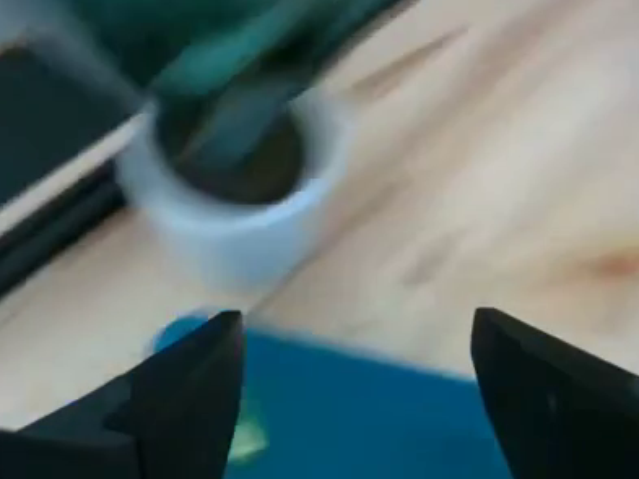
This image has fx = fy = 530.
> is the point at x=269, y=288 further away than 14 centimeters from cam
A) No B) Yes
B) Yes
> How far off is the point at x=382, y=297 from the point at x=407, y=26?
A) 15 centimeters B) 22 centimeters C) 10 centimeters D) 7 centimeters
B) 22 centimeters
> In the actual world, the point at x=334, y=142 is how far from the point at x=269, y=288?
A) 9 centimeters B) 5 centimeters
A) 9 centimeters
> what depth is the point at x=334, y=142 at
A) 16 centimeters B) 25 centimeters
B) 25 centimeters
